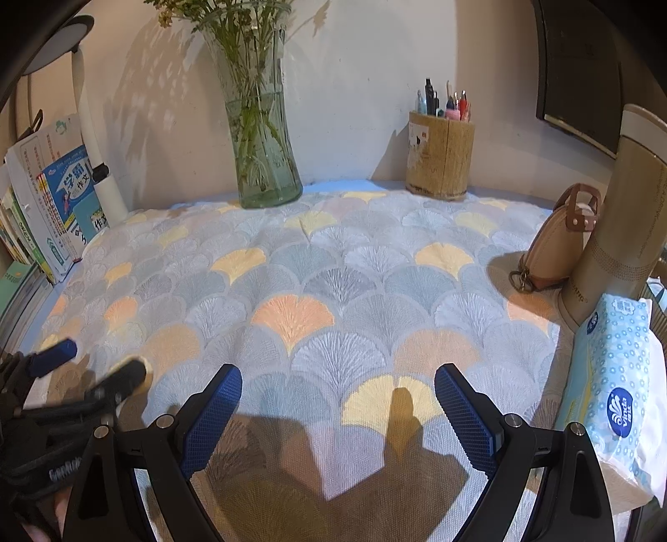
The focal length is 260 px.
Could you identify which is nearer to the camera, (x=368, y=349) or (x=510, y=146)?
(x=368, y=349)

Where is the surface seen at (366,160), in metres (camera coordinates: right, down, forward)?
(0.048, -0.212, 0.364)

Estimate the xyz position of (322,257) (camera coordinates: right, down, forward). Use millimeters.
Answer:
(-12, -34, 230)

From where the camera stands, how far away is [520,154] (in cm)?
31.7

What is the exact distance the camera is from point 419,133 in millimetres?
269

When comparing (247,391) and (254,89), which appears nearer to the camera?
(247,391)

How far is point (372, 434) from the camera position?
12.2 centimetres

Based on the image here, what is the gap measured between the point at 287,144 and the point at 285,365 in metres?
0.29

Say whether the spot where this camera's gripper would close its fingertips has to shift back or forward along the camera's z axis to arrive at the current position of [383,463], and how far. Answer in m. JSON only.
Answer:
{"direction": "back", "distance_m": 0.019}

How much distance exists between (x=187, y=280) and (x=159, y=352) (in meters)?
0.08

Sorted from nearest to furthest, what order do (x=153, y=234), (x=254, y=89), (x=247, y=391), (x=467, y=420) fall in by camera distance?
(x=467, y=420)
(x=247, y=391)
(x=254, y=89)
(x=153, y=234)

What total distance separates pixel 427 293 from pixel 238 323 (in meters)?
0.14

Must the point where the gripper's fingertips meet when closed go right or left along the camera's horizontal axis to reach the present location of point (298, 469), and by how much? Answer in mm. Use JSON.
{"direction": "left", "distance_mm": 20}

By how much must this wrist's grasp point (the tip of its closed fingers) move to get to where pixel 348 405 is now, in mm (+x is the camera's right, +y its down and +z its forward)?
(6, 25, 6)

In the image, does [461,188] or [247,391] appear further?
[461,188]

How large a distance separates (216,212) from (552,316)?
1.347 ft

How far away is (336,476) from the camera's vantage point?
10.7cm

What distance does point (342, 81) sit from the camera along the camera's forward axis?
10.68 inches

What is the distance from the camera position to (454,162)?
271mm

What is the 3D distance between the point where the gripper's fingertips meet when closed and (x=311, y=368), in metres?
0.03

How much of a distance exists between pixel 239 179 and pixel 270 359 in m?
0.28

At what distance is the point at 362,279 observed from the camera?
0.21m

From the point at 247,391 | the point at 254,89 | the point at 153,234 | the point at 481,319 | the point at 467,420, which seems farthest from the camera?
the point at 153,234

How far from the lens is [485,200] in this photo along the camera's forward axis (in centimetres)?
31.2

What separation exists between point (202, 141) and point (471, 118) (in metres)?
0.44

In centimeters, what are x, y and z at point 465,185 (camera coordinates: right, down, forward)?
(18.2, -15.5, 30.4)

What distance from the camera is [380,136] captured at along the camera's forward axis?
1.097ft
